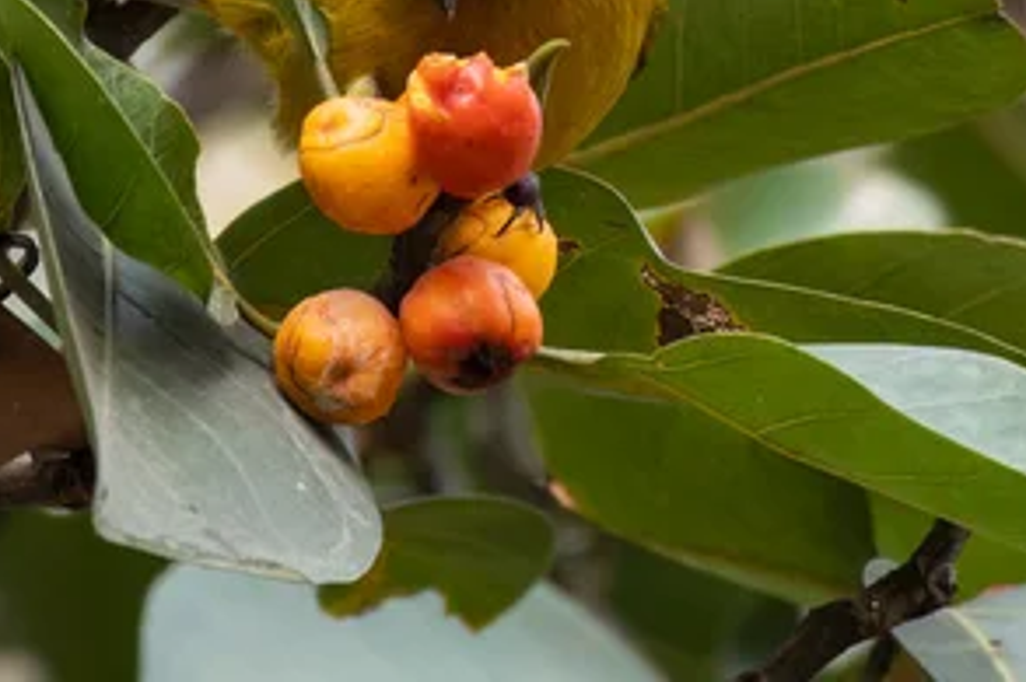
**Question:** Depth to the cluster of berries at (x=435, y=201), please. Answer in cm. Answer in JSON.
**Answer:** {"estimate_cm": 61}

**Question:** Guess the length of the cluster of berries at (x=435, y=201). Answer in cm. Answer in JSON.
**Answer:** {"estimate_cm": 6}

